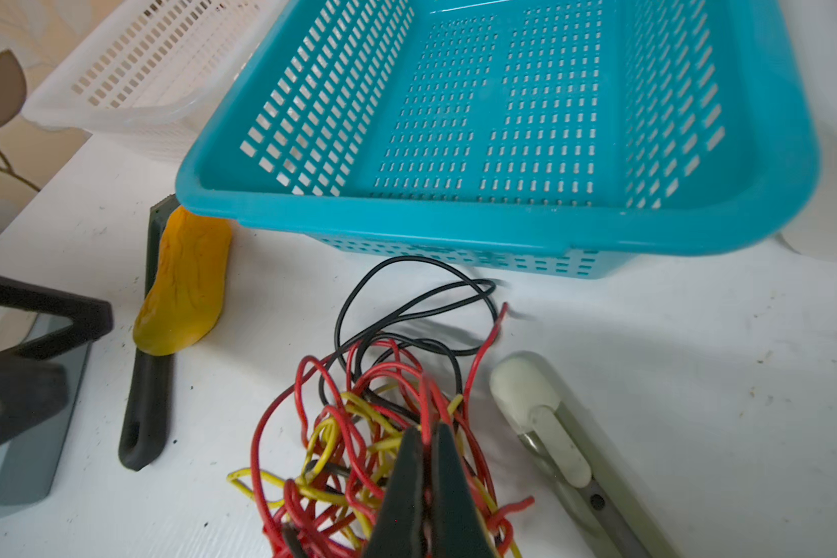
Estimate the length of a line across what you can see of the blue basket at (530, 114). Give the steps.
Real span: about 25.9 cm
Opposite edges: (212, 117), (807, 117)
Span in pixels = 807 - 212 = 595 px
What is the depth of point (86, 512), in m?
0.225
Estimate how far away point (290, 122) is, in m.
0.233
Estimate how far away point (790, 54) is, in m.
0.109
